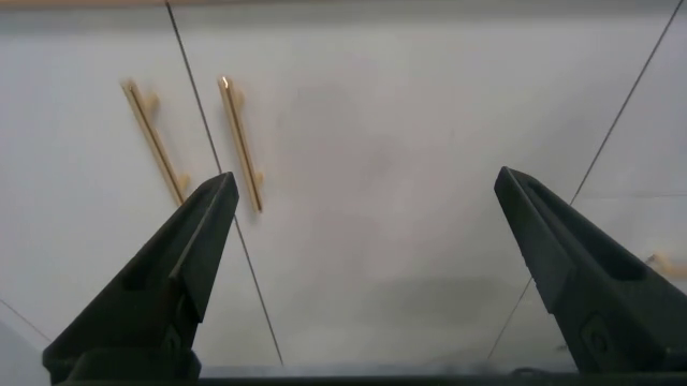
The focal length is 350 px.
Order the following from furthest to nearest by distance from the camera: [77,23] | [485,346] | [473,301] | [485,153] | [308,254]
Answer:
[485,346]
[473,301]
[308,254]
[485,153]
[77,23]

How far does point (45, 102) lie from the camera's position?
29.4 centimetres

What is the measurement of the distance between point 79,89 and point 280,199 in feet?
0.66

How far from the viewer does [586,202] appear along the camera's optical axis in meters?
0.40

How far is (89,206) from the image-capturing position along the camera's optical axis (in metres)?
0.38

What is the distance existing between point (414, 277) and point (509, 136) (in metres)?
0.24

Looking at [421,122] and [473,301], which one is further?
[473,301]

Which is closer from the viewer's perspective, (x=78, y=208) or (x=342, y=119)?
(x=342, y=119)

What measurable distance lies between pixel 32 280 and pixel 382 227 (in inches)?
18.85

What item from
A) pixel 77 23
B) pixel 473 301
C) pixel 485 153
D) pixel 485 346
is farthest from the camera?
pixel 485 346

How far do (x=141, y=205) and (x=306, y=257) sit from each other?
0.662ft

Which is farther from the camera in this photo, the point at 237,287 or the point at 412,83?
the point at 237,287

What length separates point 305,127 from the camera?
12.48 inches

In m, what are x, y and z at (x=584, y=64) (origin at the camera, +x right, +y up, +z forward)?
(0.201, 0.109, 0.284)

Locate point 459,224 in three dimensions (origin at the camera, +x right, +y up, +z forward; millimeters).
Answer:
(142, -34, 417)

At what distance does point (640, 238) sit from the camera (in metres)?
0.45

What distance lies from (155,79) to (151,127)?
4.6 centimetres

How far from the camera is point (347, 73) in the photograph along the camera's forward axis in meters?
0.28

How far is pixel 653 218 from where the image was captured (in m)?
0.42

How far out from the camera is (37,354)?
0.61 metres

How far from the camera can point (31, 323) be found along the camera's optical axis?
1.804 ft

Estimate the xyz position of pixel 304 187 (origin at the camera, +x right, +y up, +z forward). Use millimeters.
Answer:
(-39, 10, 369)

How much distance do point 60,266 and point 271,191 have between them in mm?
319
